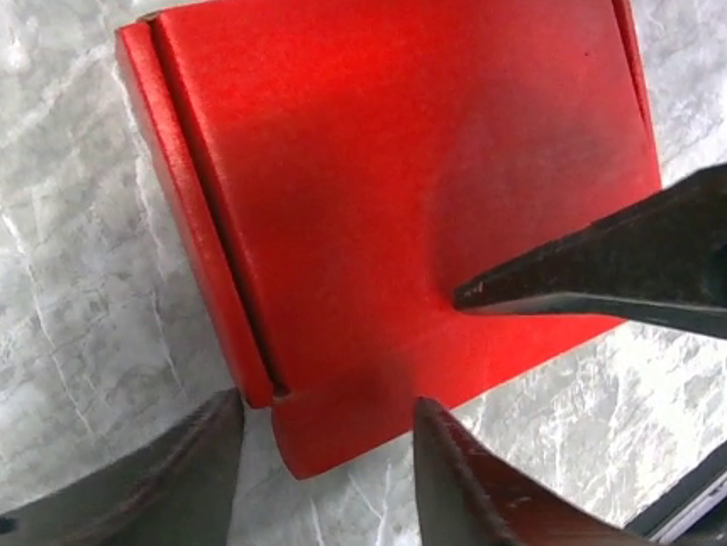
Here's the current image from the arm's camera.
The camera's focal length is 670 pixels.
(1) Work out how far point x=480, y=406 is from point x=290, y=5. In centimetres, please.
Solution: 12.3cm
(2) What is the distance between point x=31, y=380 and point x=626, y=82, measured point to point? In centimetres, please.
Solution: 16.5cm
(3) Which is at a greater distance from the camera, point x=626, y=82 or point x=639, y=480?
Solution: Point x=639, y=480
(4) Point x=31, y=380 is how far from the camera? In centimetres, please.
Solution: 14.3cm
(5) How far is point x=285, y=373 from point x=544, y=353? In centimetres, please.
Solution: 7.2cm
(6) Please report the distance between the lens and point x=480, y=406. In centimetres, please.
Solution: 20.0cm
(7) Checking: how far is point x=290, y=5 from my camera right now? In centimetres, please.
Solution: 14.0cm
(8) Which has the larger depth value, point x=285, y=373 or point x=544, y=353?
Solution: Point x=544, y=353
